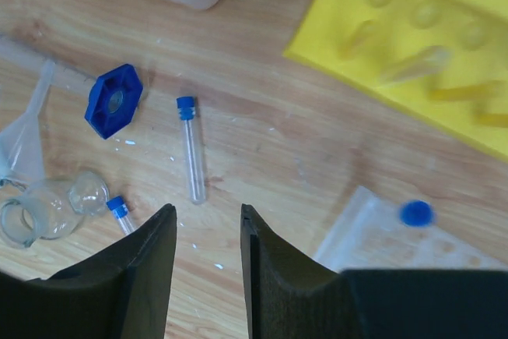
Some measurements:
Tell me whether the blue hexagonal cap is left or right of the end effector.
left
Tell me whether the blue lid at pixel (184, 100) is left or right of the end effector.
left
Please estimate how far the blue hexagonal cap lies ahead of the gripper tips along its pointing axis.
roughly 11.6 centimeters
